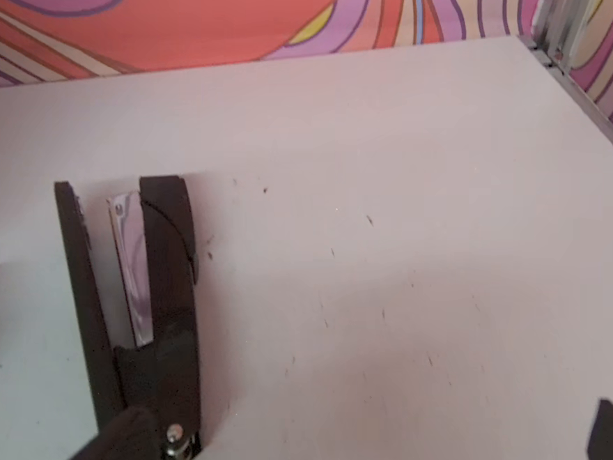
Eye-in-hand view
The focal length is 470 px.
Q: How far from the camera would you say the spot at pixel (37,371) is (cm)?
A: From the viewpoint of this photo, the spot at pixel (37,371) is 25.2 cm away.
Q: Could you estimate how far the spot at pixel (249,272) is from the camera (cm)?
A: From the look of it, the spot at pixel (249,272) is 27.9 cm from the camera.
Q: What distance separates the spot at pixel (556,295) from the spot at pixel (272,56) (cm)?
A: A string stretched from the spot at pixel (556,295) to the spot at pixel (272,56) would measure 31.5 cm.
